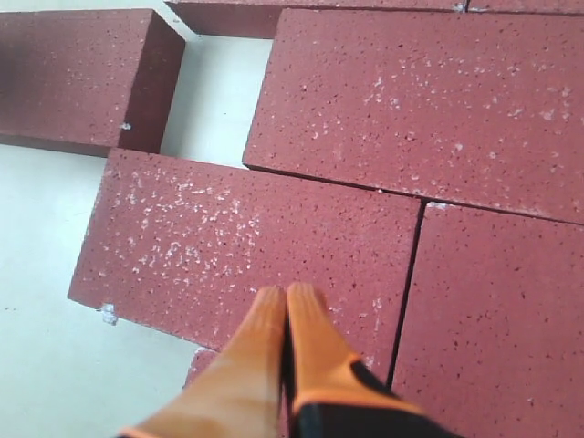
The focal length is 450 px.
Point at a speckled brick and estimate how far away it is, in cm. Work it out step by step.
Position in the image: (229, 237)
Opposite edges: (227, 337), (259, 171)
Span in pixels = √((259 − 227)² + (337 − 171)²) = 169 px
Real span ≈ 11.1 cm
Depth = focal length × real span ÷ span in pixels = 450 × 11.1 ÷ 169 = 29.6 cm
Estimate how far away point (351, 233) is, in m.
0.275
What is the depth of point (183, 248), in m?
0.315
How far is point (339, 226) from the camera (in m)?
0.278
